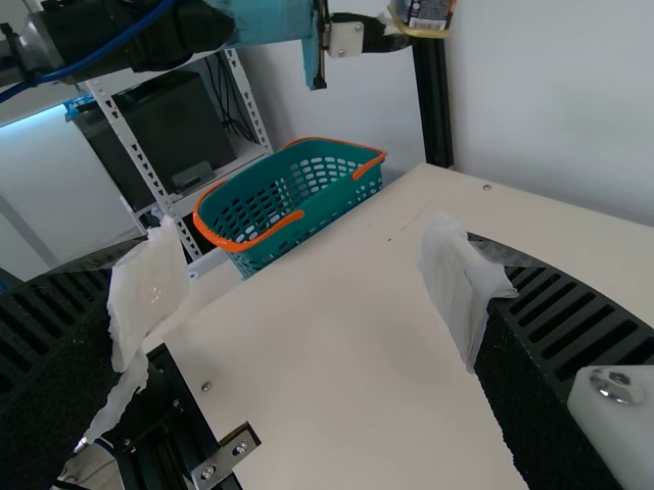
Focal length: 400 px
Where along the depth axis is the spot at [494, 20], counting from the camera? 23.7 inches
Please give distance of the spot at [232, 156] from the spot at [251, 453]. 41.3 inches
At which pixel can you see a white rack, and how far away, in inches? [133, 143], 43.6 inches
